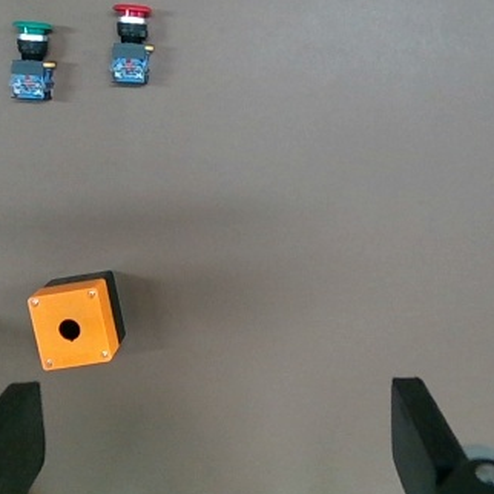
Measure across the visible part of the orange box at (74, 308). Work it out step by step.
Physical size: about 8.8 cm
Edge pixels: (68, 278), (85, 364)
Apparent size = sqrt((85 - 68)^2 + (364 - 278)^2) = 88 px
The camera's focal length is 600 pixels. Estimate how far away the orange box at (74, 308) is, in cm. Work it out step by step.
Distance = focal length * physical size / apparent size = 600 * 8.8 / 88 = 60.0 cm
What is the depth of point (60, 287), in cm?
61.2
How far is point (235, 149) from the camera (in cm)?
63.0
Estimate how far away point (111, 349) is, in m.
0.599
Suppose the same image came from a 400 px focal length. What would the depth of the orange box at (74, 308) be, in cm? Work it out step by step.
Distance = focal length * physical size / apparent size = 400 * 8.8 / 88 = 40.0 cm
